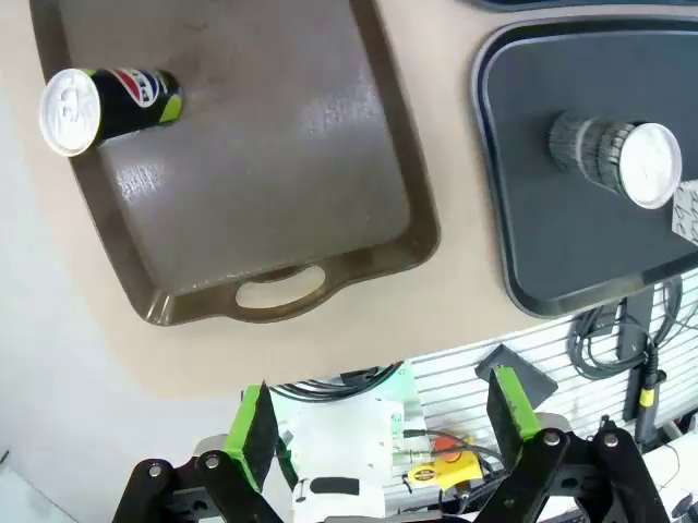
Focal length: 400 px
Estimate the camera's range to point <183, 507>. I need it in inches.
~4.1 inches

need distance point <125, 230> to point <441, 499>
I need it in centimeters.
~69.8 centimeters

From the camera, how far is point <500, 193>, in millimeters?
~310 millimeters

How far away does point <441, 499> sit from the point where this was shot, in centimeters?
~65.6 centimeters

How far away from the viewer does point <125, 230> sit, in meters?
~0.331 meters

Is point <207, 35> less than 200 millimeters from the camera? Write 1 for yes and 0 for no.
0

